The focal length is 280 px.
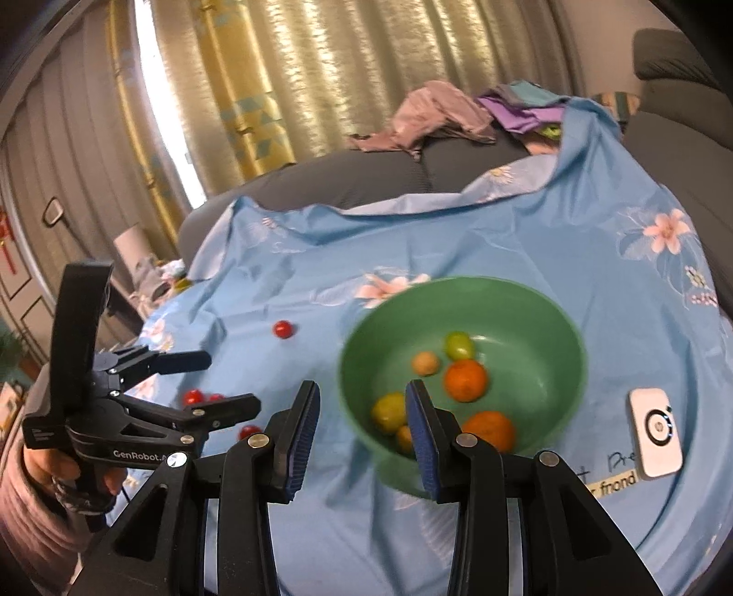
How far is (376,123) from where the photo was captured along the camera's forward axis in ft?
2.907

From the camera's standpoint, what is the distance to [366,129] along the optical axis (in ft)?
2.994

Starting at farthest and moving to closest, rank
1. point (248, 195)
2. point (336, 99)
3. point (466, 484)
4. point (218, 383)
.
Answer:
point (336, 99), point (248, 195), point (218, 383), point (466, 484)

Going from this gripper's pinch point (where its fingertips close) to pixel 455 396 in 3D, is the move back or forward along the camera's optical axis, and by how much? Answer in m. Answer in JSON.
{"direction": "forward", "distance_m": 0.109}

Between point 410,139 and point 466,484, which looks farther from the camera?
point 410,139

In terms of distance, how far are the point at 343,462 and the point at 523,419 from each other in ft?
0.515

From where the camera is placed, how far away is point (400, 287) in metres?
0.412

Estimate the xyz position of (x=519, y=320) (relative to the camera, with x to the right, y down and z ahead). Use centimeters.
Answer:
(15.4, 0.6, 25.2)

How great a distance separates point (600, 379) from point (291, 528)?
0.325 m

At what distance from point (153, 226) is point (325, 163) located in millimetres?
1058

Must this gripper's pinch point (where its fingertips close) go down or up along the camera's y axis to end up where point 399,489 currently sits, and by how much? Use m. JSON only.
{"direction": "down", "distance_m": 0.065}

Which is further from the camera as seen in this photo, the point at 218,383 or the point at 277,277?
the point at 277,277

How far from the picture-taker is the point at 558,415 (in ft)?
0.551

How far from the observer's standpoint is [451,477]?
0.211 feet

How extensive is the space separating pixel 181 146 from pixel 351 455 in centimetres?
131.0

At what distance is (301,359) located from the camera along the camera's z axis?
367mm

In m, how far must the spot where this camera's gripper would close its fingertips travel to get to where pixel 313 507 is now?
0.146

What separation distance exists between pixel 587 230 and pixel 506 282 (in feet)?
1.273

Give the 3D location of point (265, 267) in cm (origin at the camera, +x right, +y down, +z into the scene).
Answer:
(-23.5, -11.2, 63.0)

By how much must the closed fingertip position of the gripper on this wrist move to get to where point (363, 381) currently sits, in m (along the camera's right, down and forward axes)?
(-0.002, 0.026, 0.128)

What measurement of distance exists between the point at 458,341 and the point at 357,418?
0.436 feet

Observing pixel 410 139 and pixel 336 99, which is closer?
pixel 410 139

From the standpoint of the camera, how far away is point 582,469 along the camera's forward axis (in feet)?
0.503

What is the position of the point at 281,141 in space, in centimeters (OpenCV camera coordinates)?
(-33.7, -69.9, 95.2)

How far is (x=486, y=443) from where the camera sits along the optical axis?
0.234 ft

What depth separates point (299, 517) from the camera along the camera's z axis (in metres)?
0.189

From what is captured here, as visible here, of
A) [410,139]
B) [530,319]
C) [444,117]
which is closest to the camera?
[530,319]
